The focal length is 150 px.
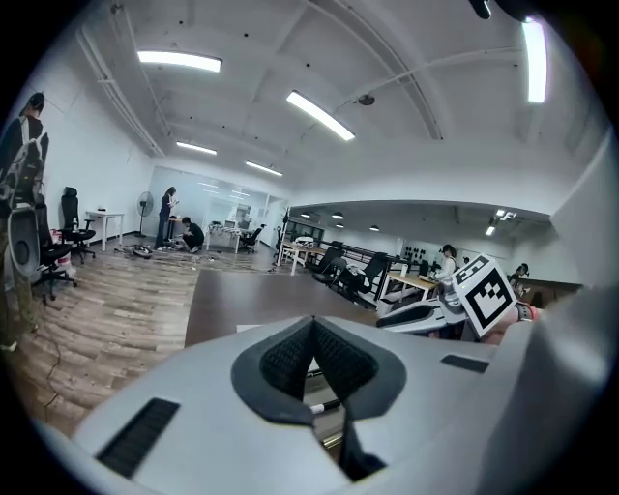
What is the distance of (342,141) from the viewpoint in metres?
3.024

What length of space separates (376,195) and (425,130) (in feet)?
5.309

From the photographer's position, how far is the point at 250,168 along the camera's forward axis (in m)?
4.579

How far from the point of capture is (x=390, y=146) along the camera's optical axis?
8.211ft

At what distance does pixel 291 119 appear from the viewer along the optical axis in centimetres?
263.5

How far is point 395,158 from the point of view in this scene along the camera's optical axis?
96.27 inches

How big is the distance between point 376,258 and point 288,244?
207.3 centimetres

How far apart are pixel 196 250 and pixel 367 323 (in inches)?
170.90

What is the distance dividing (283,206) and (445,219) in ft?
19.283

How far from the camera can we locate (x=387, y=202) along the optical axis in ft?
8.788

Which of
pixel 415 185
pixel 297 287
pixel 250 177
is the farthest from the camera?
pixel 250 177

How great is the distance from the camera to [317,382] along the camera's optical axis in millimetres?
268

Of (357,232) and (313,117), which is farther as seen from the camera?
(357,232)

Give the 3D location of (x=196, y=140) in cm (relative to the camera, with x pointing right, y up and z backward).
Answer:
(-369.7, 349.1, -341.1)

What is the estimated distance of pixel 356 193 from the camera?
10.533ft

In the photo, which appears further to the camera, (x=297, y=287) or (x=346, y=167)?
(x=346, y=167)

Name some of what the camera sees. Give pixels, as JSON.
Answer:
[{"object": "marker", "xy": [325, 408]}]

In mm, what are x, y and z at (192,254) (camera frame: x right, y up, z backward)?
(-2864, -189, -3015)
